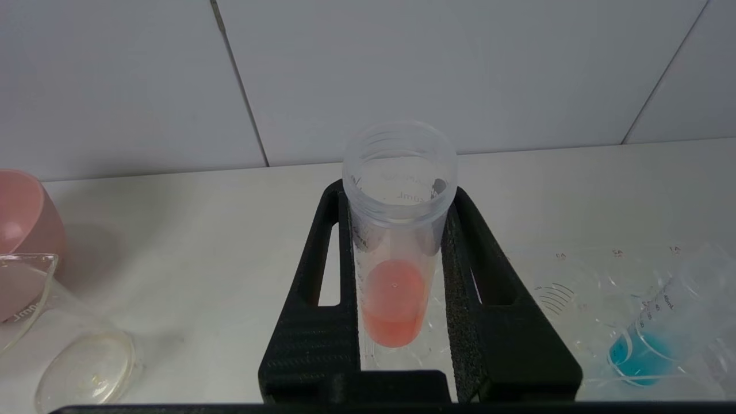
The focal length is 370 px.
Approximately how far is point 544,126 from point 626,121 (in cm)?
9.0

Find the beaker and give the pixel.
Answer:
[34, 311]

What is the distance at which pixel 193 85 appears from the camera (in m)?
0.35

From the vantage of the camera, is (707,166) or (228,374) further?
(707,166)

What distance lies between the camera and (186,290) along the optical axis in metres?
0.32

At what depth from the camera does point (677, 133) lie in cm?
41.2

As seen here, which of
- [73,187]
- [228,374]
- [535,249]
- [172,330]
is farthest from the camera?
[73,187]

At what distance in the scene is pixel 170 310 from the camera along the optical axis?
31.1 cm

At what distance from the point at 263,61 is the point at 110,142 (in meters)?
0.20

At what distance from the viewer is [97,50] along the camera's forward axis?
1.041 feet

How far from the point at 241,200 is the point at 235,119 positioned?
0.272 ft

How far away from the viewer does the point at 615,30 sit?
32.5 centimetres

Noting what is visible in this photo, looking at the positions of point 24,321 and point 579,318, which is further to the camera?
point 24,321

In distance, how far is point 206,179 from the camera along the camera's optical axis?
414mm

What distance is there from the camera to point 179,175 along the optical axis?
0.42 m

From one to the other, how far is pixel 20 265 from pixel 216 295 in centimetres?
16.5

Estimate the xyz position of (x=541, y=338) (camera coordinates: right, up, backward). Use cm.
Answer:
(3.4, -2.5, -7.0)

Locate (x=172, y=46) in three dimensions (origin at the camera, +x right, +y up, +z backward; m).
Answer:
(-0.166, 0.136, -0.319)
